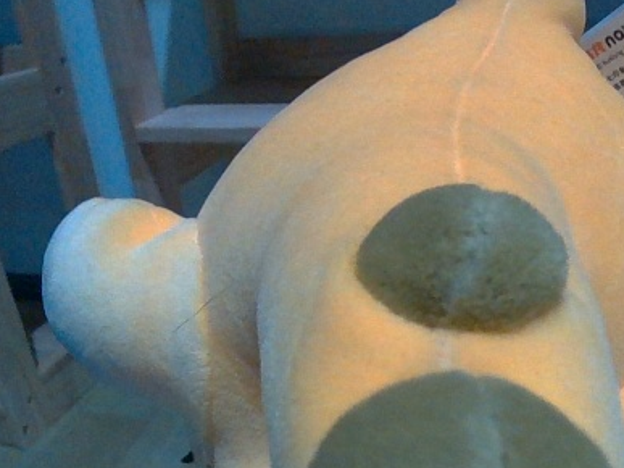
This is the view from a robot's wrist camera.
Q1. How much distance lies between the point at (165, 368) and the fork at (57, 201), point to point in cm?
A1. Not found.

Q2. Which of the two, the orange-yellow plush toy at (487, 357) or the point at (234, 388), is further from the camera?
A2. point at (234, 388)

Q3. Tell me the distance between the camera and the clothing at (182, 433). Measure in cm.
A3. Not in the image.

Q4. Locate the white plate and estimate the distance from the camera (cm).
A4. Not in frame.

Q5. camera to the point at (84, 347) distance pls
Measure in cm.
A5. 14.4

